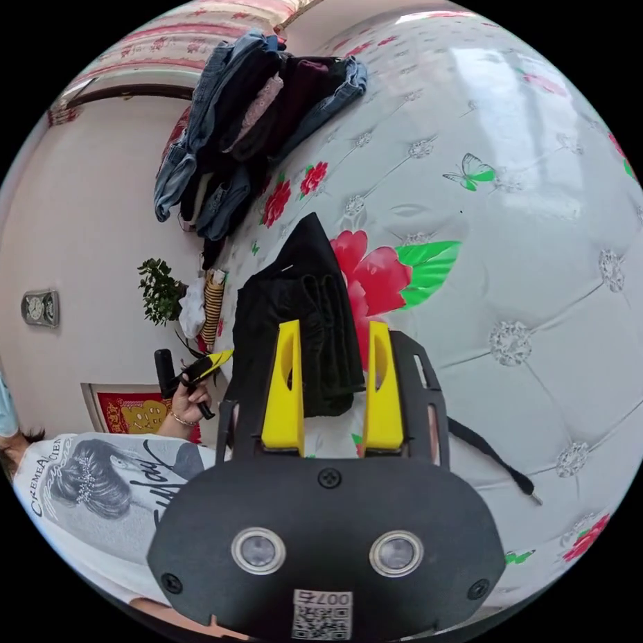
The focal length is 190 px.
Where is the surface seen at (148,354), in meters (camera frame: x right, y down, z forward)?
(-1.264, 0.230, 1.077)

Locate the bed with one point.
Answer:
(509, 231)

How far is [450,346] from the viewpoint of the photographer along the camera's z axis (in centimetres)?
12.5

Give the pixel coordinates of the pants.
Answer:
[300,314]

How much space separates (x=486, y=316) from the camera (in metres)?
0.107

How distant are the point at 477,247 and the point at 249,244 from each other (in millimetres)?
528

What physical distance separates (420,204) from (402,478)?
0.200m

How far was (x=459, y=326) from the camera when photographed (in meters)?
0.121

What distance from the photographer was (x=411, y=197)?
0.157 meters

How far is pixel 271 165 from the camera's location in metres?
0.476

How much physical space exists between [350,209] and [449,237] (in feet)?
0.437

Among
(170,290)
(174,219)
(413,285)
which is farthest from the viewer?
(174,219)

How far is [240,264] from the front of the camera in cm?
54.7

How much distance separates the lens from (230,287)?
2.012 feet

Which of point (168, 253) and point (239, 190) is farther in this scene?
point (168, 253)

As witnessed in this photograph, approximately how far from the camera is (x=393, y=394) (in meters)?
0.071

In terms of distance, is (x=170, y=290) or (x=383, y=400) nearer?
(x=383, y=400)

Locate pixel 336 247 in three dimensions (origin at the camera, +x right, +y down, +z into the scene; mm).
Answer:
(18, -92, 233)

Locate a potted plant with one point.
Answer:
(159, 289)

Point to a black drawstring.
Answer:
[488,453]

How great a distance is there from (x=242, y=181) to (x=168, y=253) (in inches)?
41.53
